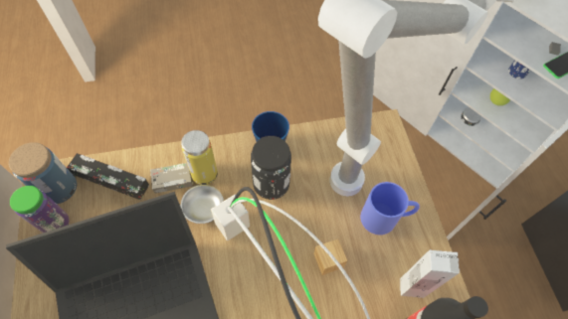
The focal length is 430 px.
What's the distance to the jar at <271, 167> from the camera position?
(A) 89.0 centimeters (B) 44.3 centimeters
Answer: (A)
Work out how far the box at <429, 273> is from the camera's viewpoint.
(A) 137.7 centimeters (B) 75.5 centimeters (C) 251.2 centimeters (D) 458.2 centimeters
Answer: (B)
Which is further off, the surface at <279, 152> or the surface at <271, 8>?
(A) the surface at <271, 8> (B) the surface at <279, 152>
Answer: (A)
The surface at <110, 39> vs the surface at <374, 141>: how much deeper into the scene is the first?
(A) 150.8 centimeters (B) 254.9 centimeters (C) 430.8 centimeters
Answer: (A)
